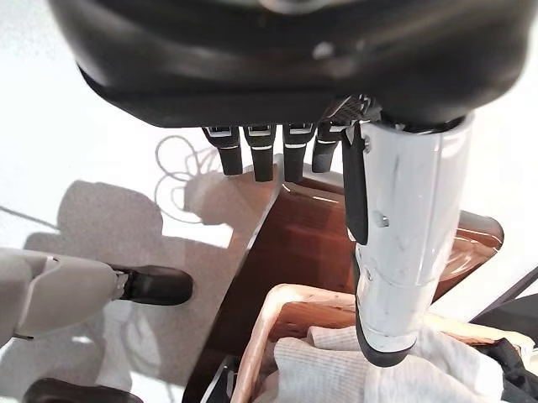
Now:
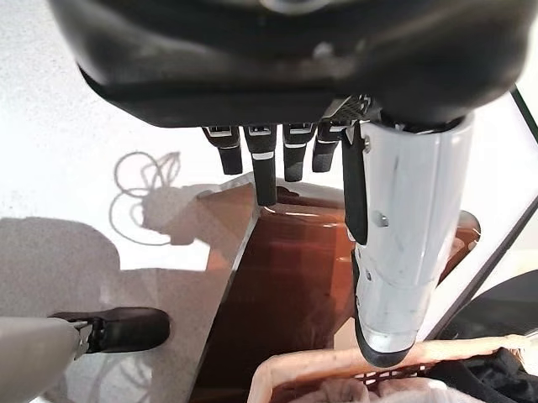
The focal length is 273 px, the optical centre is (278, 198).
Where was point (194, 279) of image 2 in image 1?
[218, 252]
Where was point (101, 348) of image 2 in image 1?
[133, 296]
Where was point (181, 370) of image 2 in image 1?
[198, 330]
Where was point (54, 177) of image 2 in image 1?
[108, 144]
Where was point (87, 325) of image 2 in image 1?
[124, 274]
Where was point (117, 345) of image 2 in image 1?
[146, 296]
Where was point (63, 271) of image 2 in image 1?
[108, 227]
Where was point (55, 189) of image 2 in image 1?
[108, 155]
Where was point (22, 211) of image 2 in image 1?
[79, 171]
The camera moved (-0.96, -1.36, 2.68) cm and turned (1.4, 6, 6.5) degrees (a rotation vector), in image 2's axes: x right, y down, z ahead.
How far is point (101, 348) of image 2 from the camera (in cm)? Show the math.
In image 1: (133, 296)
Lens distortion: small
Corrected for the turn = (133, 296) rotated by (-1.4, -6, -6.5) degrees = (106, 329)
Shift in y = 329 − 348 = -19 px
Pixels from centre = 329 − 198 = 131 px
Depth = (focal length × move down − pixels from centre × move ahead) / shift = (273 × (-1.36) − 131 × 2.68) / (-19) = (-371.28 − 351.08) / (-19) = -722.36 / (-19) = 38.0 cm
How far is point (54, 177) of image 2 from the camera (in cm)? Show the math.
In image 1: (108, 144)
Lens distortion: small
Corrected for the turn = (108, 144) rotated by (-1.4, -6, -6.5) degrees = (61, 170)
Shift in x = 61 − 54 = 7 px, too small to triangulate
Depth ≈ 42.6 cm
